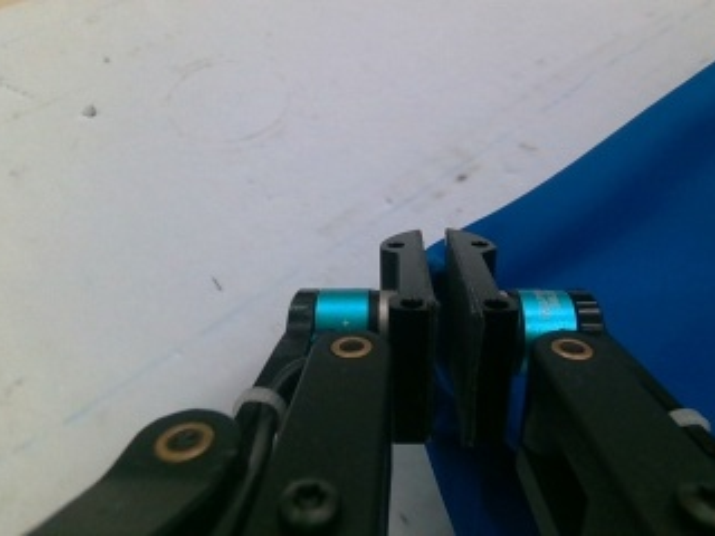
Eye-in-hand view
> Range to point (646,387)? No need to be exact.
3 in
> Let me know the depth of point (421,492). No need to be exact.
5 in
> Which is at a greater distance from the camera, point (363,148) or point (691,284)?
Point (363,148)
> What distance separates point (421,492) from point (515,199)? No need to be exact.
4 in
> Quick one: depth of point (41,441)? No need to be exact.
5 in
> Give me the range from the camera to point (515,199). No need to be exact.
7 in
